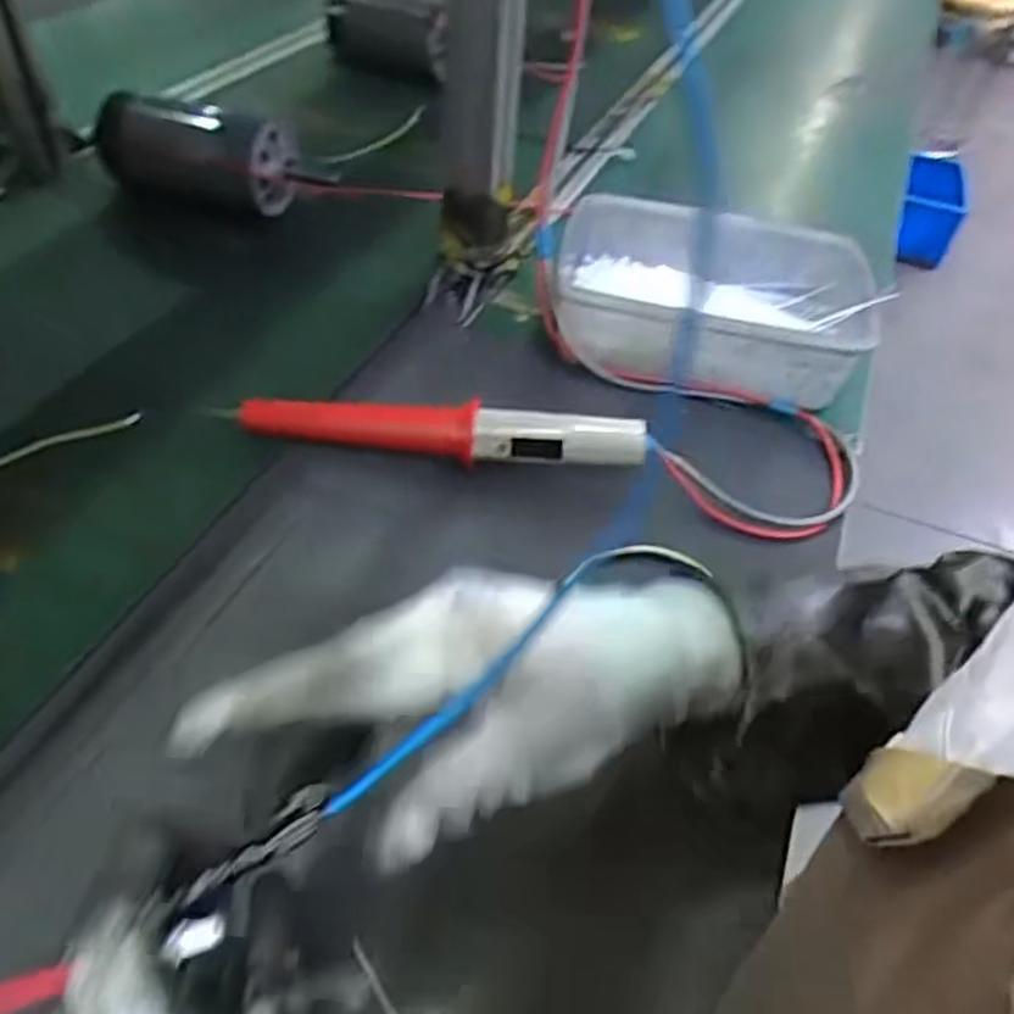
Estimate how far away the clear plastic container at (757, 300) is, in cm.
60.6
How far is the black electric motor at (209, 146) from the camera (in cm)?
71.8
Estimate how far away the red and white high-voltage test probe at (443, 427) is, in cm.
50.7
